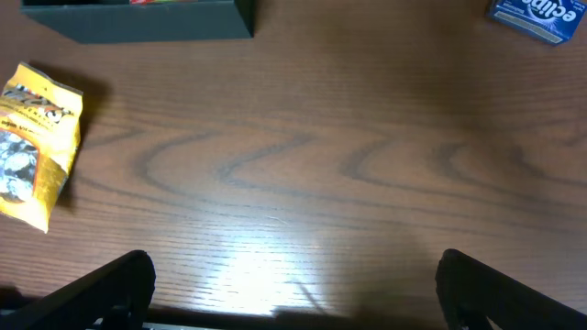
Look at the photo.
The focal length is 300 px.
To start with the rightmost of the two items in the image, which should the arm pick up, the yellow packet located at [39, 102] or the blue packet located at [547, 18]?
the blue packet

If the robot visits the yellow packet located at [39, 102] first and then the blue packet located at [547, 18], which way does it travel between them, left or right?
right

